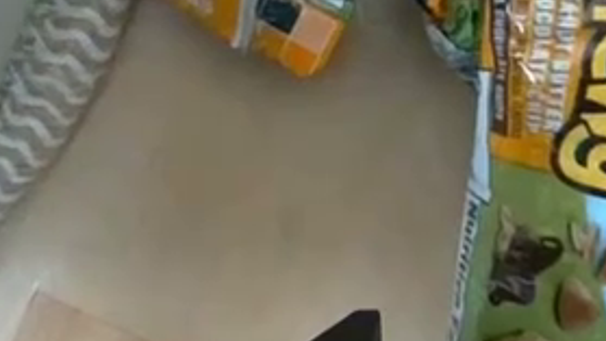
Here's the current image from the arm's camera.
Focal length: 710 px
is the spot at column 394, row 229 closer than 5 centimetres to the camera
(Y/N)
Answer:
N
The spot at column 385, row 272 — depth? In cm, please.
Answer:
12.3 centimetres
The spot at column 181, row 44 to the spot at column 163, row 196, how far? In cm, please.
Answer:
2.5 centimetres
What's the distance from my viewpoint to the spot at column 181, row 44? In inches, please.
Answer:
4.8 inches
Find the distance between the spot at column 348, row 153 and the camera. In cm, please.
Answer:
12.1 centimetres
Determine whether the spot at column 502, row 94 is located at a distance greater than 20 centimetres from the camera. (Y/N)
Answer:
N
